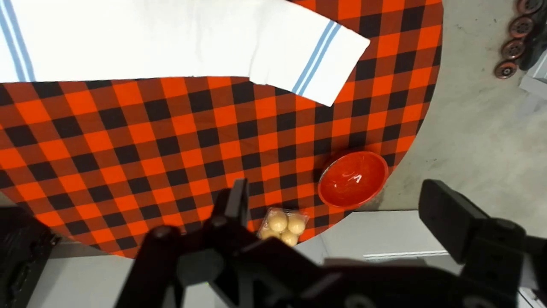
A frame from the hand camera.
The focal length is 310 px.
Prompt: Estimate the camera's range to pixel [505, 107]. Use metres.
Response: 1.750 metres

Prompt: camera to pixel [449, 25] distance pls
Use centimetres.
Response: 139.6 centimetres

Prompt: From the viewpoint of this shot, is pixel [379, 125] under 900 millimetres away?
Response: yes

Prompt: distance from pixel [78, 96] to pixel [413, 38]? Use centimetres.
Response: 60.9 centimetres

